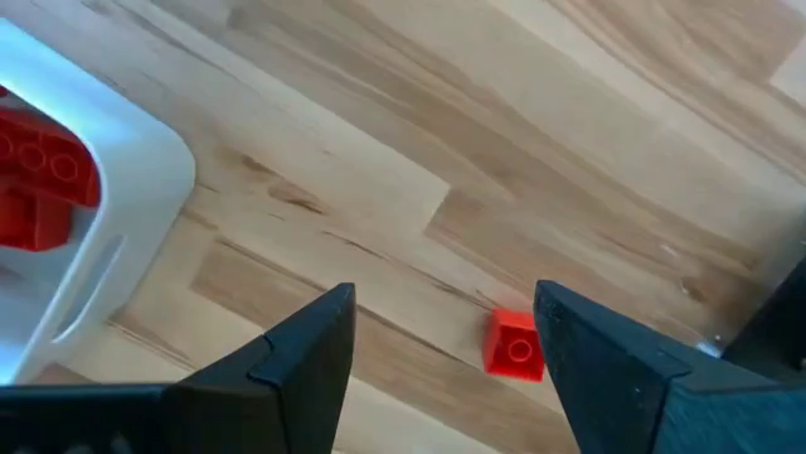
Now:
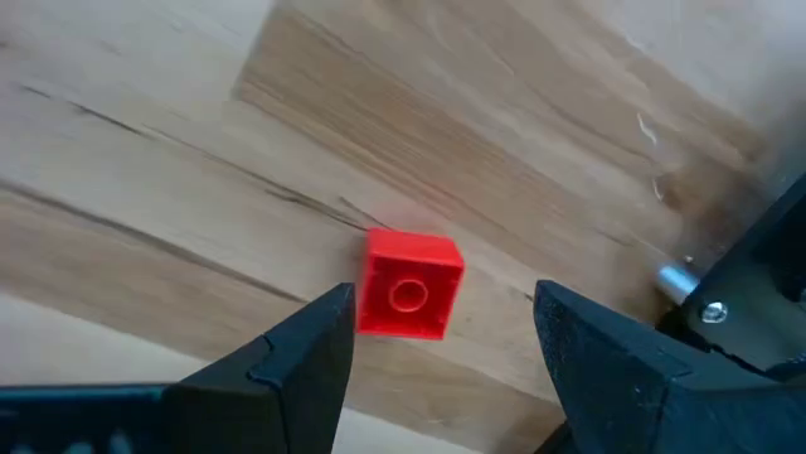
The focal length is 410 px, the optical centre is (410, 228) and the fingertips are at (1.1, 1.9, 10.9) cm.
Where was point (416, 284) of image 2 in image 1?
[524, 343]
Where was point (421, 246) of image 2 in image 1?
[526, 320]
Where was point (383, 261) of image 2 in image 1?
[504, 328]
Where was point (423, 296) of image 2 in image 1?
[529, 351]
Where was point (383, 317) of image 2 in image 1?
[504, 364]
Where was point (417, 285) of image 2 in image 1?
[525, 344]
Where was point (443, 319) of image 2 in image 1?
[541, 367]
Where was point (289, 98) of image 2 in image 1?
[453, 236]
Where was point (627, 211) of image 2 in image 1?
[664, 301]
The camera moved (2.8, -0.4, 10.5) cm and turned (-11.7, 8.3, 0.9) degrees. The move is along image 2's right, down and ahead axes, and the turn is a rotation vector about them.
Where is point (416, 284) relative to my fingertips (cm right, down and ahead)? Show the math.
In image 1: (524, 343)
Lens distortion: small
Without the rotation = (524, 343) rotated by (11.7, -8.3, -0.9) degrees = (460, 253)
Parallax in x = 460 - 416 = 44 px
Pixels from centre = 460 - 410 = 50 px
Depth = (focal length * move right - pixels from centre * move ahead) / parallax = (410 * 2.8 - 50 * 10.5) / 44 = (1148 - 525) / 44 = 623 / 44 = 14.2 cm
Right of the camera = (x - centre x) * depth / focal length = (416 - 410) * 14.2 / 410 = 0.2 cm
Down from the camera = (y - centre y) * depth / focal length = (284 - 228) * 14.2 / 410 = 1.9 cm
Offset = (right, down, depth) - fingertips = (0.2, 1.9, 14.2) - (1.1, 1.9, 10.9) = (-0.9, 0.0, 3.3) cm
Is that point where the fingertips would close? no
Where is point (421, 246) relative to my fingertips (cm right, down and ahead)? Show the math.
In image 1: (526, 320)
Lens distortion: small
Without the rotation = (526, 320) rotated by (11.7, -8.3, -0.9) degrees = (463, 232)
Parallax in x = 463 - 421 = 42 px
Pixels from centre = 463 - 410 = 53 px
Depth = (focal length * move right - pixels from centre * move ahead) / parallax = (410 * 2.8 - 53 * 10.5) / 42 = (1148 - 556.5) / 42 = 591.5 / 42 = 14.1 cm
Right of the camera = (x - centre x) * depth / focal length = (421 - 410) * 14.1 / 410 = 0.4 cm
Down from the camera = (y - centre y) * depth / focal length = (246 - 228) * 14.1 / 410 = 0.6 cm
Offset = (right, down, depth) - fingertips = (0.4, 0.6, 14.1) - (1.1, 1.9, 10.9) = (-0.7, -1.3, 3.2) cm
Is that point where the fingertips would close? no
